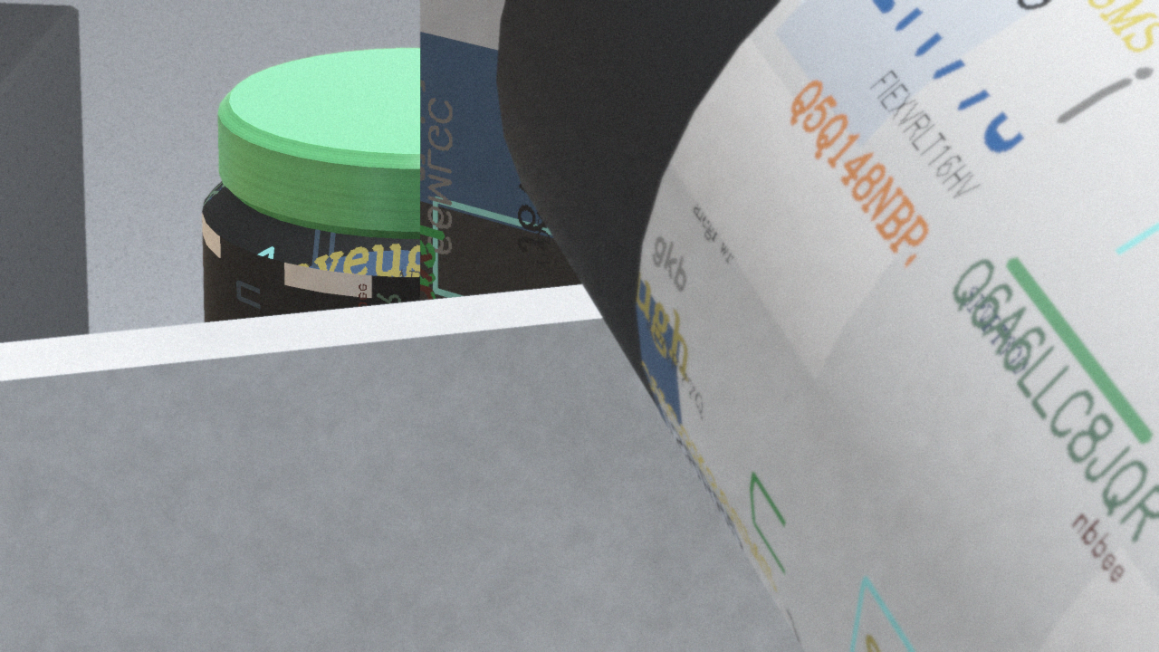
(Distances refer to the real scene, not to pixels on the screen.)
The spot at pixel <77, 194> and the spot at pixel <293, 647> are 1.847 m apart.
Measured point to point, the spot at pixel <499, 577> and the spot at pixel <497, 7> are 0.112 m apart.
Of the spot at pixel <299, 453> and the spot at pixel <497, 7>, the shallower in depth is the spot at pixel <299, 453>.
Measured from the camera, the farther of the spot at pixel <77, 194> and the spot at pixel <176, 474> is the spot at pixel <77, 194>.
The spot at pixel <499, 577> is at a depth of 0.458 m.
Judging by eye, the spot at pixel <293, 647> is 0.451 m from the camera.
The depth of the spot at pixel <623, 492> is 0.461 m.
